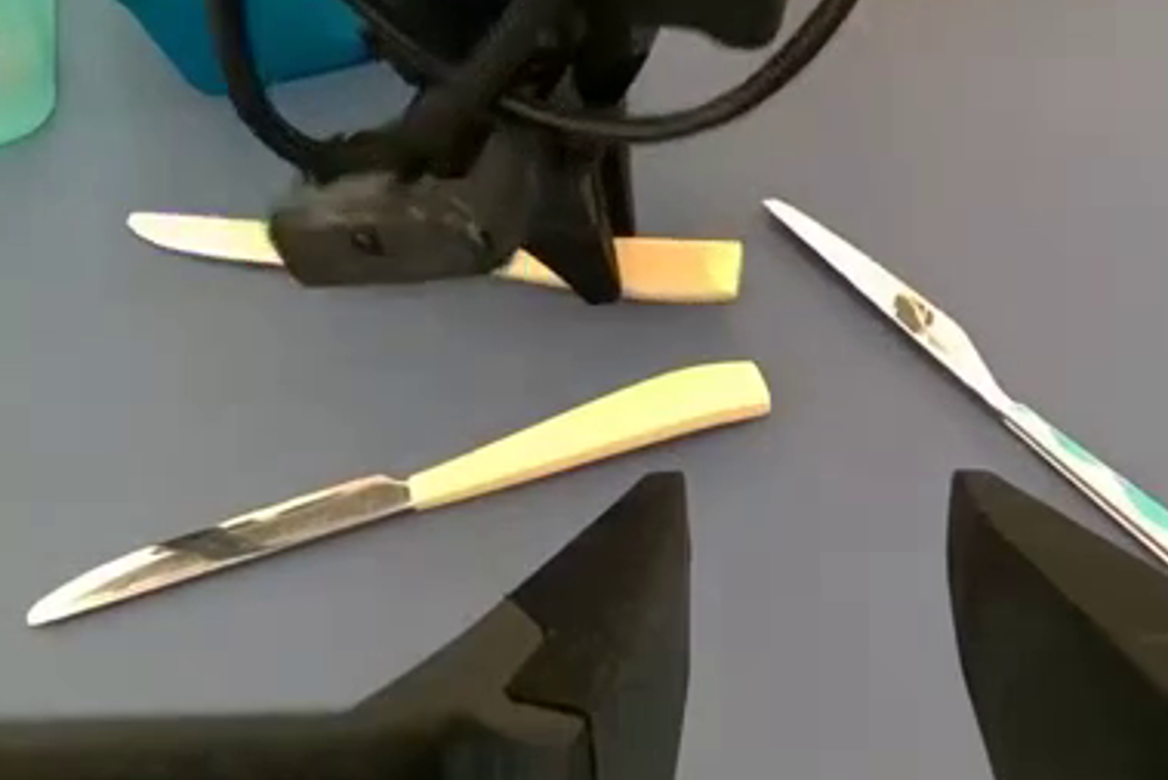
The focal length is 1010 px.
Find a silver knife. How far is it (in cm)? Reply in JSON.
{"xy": [710, 396], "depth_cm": 30.2}
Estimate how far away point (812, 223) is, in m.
0.34
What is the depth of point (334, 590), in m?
0.28
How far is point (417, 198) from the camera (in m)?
0.21
